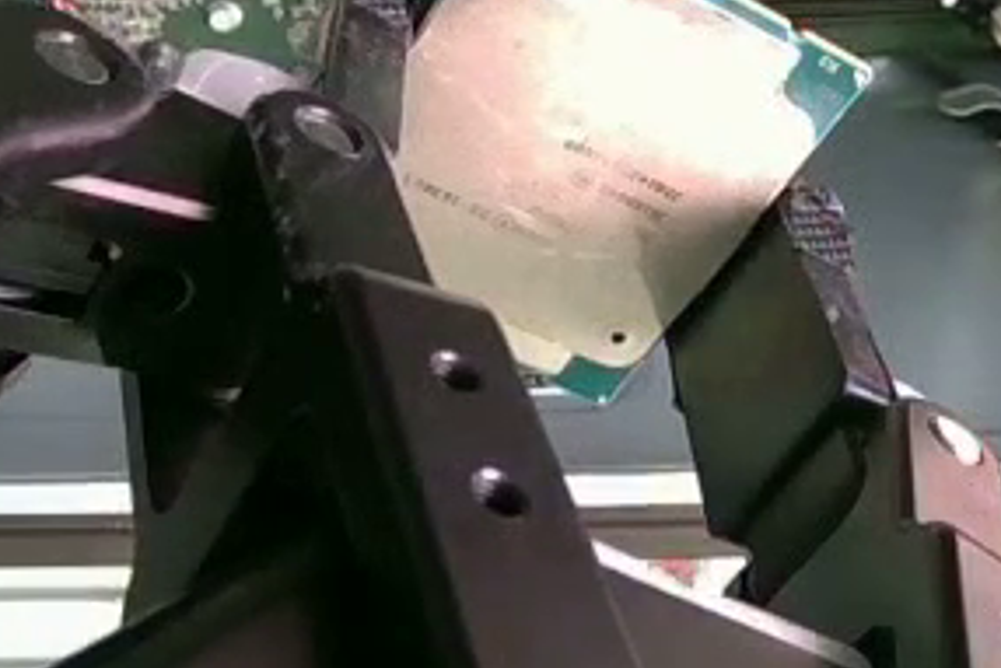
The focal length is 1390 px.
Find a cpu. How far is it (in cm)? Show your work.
Pixel: (603, 148)
Opposite edges: (406, 49), (739, 242)
Span in the image = √((739 - 406)² + (242 - 49)²) = 385 px
Physical span ≈ 4.2 cm
Depth = focal length × physical span / span in the image = 1390 × 4.2 / 385 = 15.2 cm
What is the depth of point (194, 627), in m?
0.071
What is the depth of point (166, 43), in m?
0.344
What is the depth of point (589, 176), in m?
0.146
